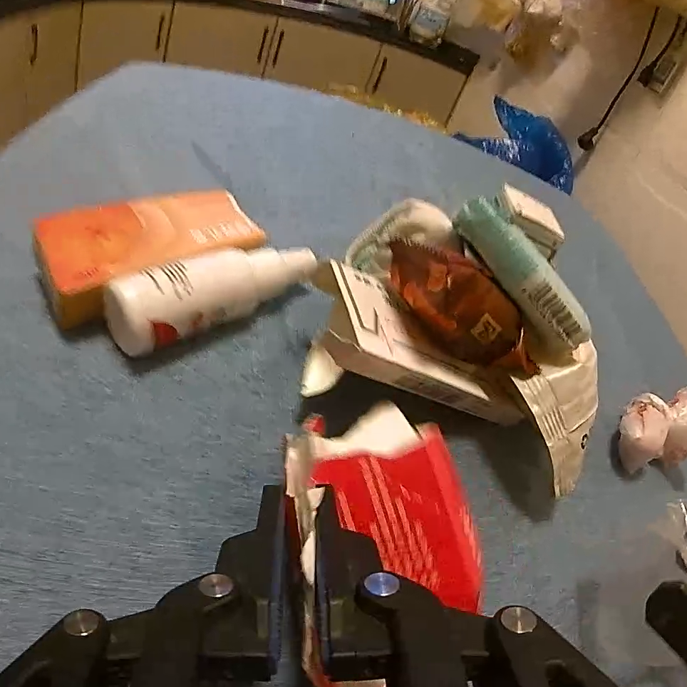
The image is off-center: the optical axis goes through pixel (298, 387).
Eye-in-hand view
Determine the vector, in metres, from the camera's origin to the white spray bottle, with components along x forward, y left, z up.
(0.163, 0.037, 0.034)
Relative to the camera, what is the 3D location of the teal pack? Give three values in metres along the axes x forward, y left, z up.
(0.155, -0.090, 0.047)
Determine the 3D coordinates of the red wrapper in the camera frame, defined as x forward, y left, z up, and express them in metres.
(0.122, -0.030, -0.039)
